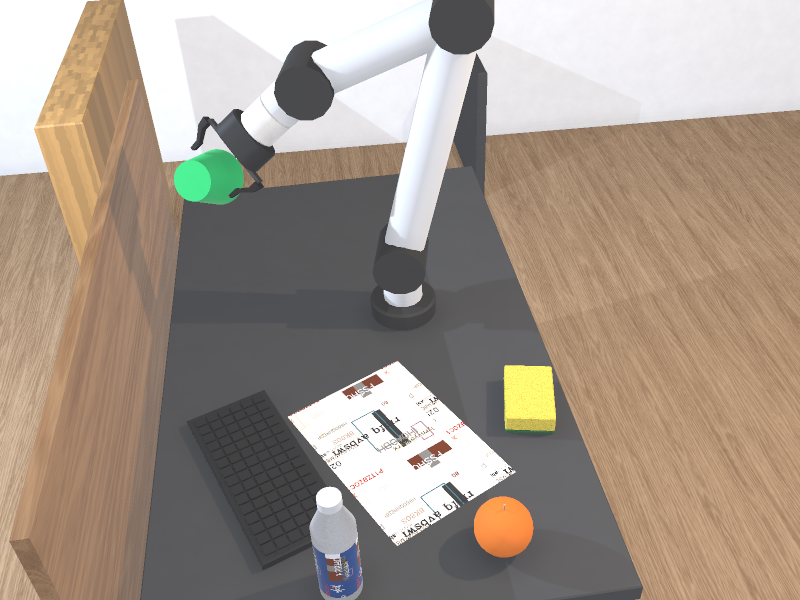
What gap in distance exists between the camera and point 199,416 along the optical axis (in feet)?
4.376

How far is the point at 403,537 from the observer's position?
1.162 meters

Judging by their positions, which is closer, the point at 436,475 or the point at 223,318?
the point at 436,475

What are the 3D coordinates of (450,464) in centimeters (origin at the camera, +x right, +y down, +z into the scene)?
(7.4, 24.0, 125.8)

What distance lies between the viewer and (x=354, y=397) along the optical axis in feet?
4.501

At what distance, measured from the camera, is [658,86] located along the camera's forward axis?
3381 mm

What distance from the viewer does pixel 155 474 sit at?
1.265 m

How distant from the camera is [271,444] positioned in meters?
1.279

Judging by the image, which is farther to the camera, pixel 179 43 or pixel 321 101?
pixel 179 43

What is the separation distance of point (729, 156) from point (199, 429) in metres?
2.581

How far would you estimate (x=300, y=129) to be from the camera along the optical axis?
3346mm

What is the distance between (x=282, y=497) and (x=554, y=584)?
0.386 m

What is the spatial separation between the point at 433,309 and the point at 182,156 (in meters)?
2.152

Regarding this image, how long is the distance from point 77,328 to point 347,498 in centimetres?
43.3

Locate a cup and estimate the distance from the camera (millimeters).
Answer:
(209, 177), 1344 millimeters

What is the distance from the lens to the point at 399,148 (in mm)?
3388

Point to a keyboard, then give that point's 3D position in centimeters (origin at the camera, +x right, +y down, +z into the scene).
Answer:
(261,475), at (-19.8, 25.1, 123.4)

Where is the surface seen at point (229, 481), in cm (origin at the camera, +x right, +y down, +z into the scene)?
(-24.3, 25.8, 122.7)

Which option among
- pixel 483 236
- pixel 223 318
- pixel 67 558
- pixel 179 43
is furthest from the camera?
pixel 179 43
